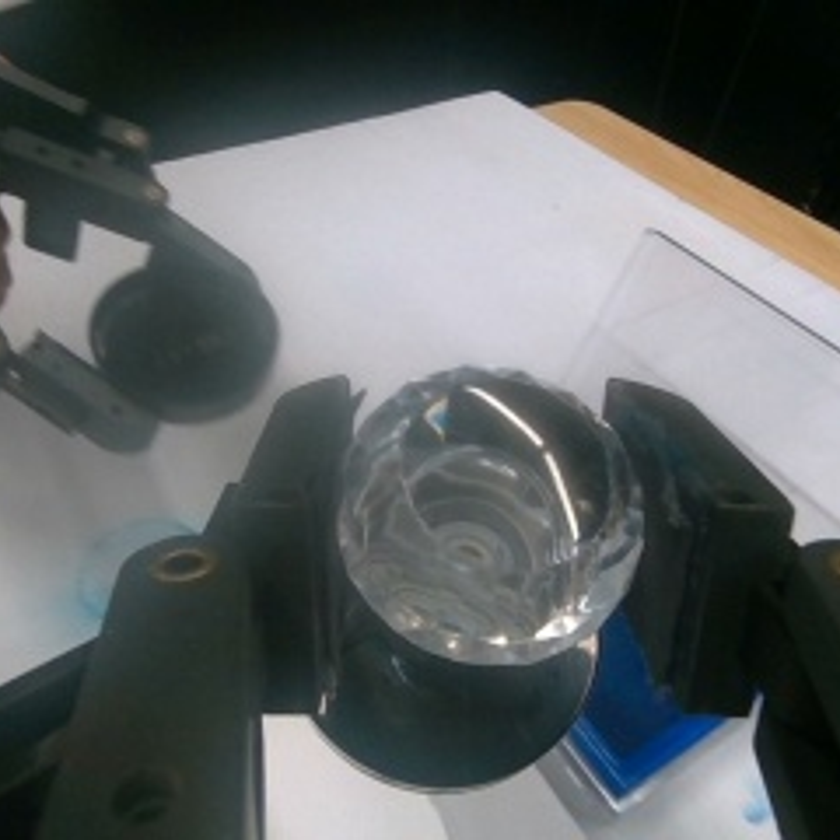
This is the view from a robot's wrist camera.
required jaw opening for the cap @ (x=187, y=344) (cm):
5.3
